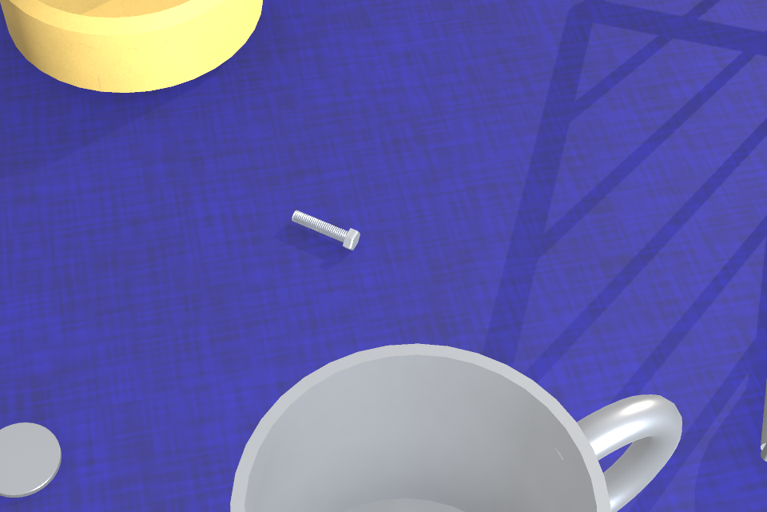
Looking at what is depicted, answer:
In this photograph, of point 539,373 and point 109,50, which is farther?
point 109,50

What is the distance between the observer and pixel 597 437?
28.9cm

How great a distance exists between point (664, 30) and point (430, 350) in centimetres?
22.6

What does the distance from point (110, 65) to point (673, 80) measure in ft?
0.647

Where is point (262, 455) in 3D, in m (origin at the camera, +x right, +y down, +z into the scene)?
(-0.027, 0.044, 0.279)

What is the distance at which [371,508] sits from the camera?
1.141ft

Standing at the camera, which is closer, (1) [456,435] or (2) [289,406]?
(2) [289,406]

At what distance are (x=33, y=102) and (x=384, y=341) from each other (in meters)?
0.155

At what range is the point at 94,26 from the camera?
415 mm

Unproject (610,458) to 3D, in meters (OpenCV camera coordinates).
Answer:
(0.065, 0.058, 0.363)

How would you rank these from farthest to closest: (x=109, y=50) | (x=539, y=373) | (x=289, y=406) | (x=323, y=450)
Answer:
(x=109, y=50)
(x=539, y=373)
(x=323, y=450)
(x=289, y=406)

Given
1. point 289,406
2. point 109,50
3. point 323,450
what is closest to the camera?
point 289,406

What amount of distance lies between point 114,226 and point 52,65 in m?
0.068

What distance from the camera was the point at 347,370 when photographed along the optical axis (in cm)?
28.8

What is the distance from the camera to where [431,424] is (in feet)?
1.034

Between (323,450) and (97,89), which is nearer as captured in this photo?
(323,450)

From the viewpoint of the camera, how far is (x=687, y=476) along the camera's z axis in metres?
0.360

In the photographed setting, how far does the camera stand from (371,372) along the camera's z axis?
29.3 centimetres

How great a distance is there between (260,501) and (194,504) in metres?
0.067

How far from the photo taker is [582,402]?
1.227ft

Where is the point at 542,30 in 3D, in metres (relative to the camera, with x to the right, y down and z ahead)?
(0.058, -0.083, 0.467)

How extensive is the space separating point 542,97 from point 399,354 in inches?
7.21

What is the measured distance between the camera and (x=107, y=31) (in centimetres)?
41.6
